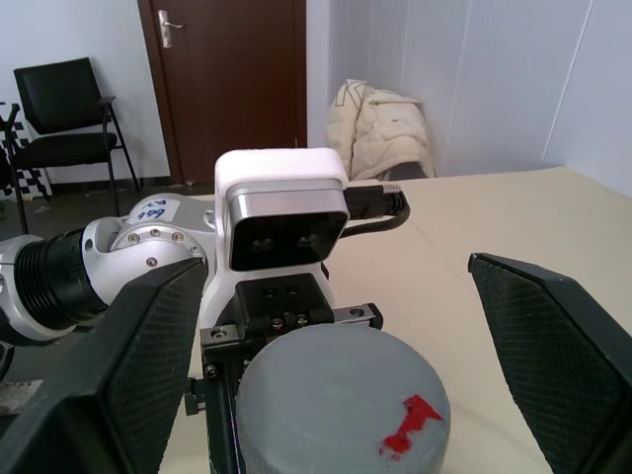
[request] Please identify which of the point at column 601, row 437 and the point at column 327, row 350 is nearest the camera.
[reply] point at column 601, row 437
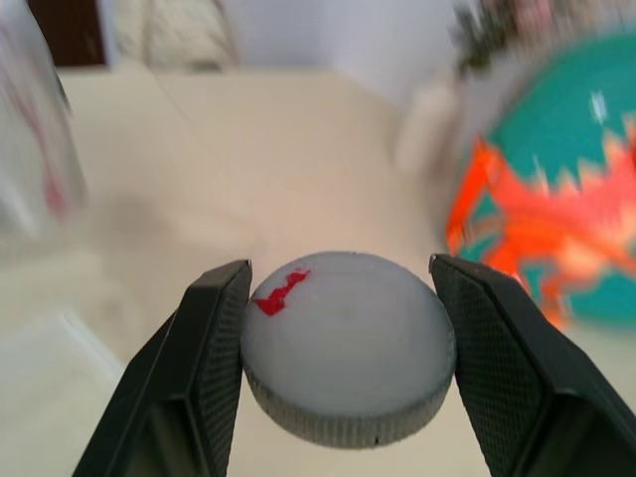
[request] Please identify which of the point at column 518, row 148 and the point at column 112, row 309 is nearest the camera.
[reply] point at column 112, row 309
